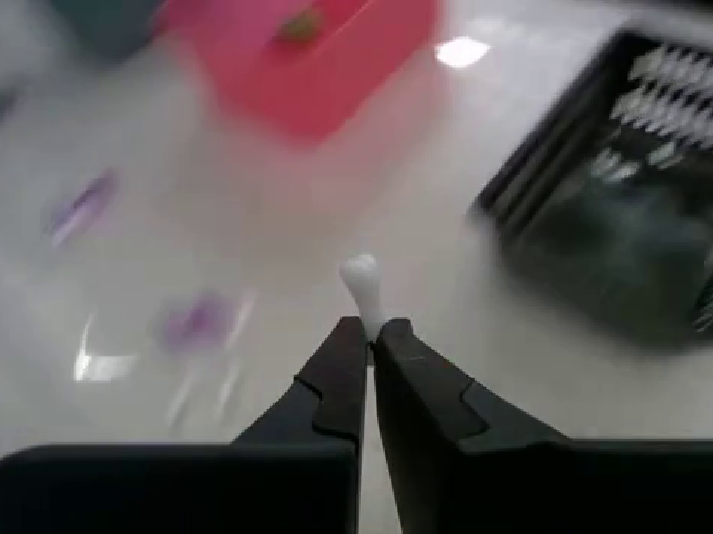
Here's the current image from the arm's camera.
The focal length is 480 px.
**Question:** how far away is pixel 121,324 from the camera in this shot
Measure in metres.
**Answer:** 0.265 metres.

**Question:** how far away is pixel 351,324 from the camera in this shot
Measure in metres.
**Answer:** 0.105 metres.

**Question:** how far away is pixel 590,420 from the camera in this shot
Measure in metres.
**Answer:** 0.213 metres.

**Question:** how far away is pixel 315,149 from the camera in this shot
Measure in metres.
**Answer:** 0.313 metres.

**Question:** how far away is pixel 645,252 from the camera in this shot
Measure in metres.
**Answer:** 0.247 metres.

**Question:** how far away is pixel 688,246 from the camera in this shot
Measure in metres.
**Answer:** 0.245 metres.

